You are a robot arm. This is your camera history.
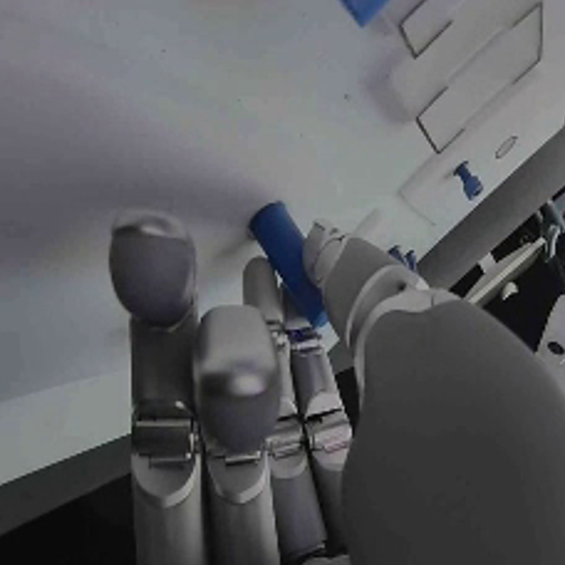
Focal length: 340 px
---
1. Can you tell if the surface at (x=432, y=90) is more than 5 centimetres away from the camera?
Yes
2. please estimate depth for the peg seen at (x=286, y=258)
12.8 centimetres.
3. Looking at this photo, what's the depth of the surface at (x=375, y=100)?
13.4 centimetres or so.
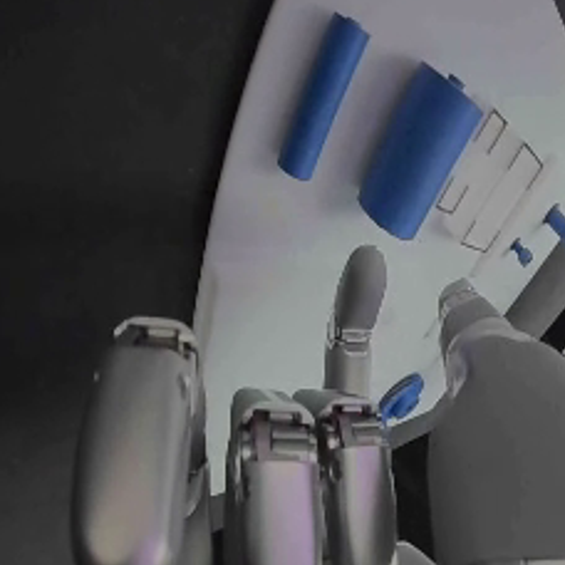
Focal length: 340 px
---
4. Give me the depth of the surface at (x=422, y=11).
11.6 centimetres or so.
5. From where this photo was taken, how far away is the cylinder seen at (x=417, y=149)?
Around 12.6 centimetres.
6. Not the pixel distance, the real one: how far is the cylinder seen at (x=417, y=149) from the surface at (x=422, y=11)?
Straight line: 4.9 centimetres.
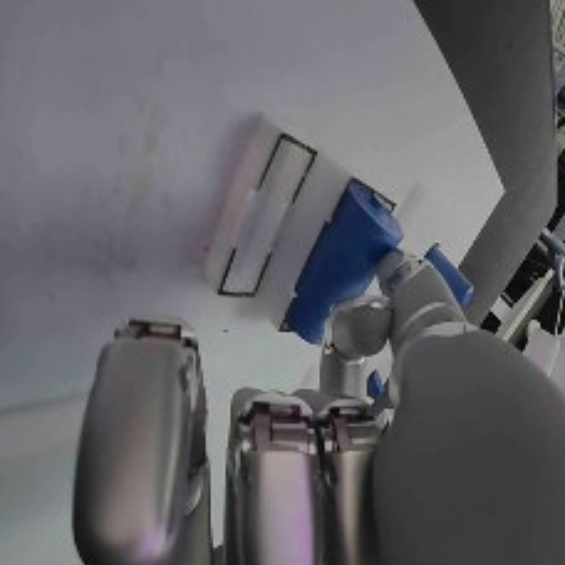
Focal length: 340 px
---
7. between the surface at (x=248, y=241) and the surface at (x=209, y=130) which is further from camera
The surface at (x=248, y=241) lies farther out.
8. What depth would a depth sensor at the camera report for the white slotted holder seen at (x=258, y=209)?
I'd estimate 12.6 centimetres.
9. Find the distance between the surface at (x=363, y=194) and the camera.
It's about 13.5 centimetres away.
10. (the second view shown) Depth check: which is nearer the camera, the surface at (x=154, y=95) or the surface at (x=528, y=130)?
The surface at (x=154, y=95) is closer.
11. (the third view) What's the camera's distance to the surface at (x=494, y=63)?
Depth: 17.4 centimetres.
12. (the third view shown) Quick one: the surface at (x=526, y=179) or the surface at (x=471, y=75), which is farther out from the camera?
The surface at (x=526, y=179) is further away.
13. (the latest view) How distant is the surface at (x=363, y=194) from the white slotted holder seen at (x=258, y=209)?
About 4.3 centimetres.
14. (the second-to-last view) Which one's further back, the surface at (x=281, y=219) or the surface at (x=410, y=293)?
The surface at (x=410, y=293), I'd say.
